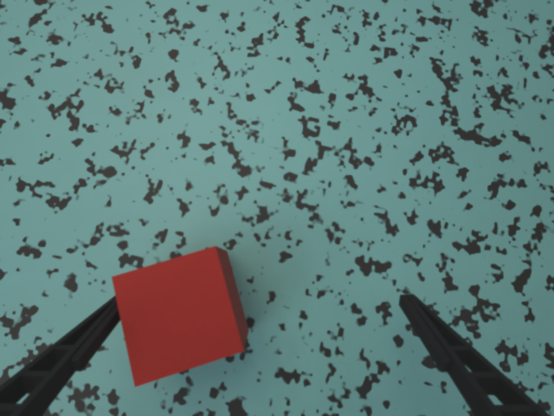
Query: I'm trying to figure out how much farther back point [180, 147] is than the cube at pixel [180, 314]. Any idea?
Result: About 0.042 m
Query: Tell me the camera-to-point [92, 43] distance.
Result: About 0.144 m
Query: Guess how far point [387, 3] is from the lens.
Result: About 0.154 m
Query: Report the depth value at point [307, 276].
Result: About 0.129 m
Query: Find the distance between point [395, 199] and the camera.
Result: About 0.136 m
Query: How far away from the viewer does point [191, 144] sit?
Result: About 0.137 m
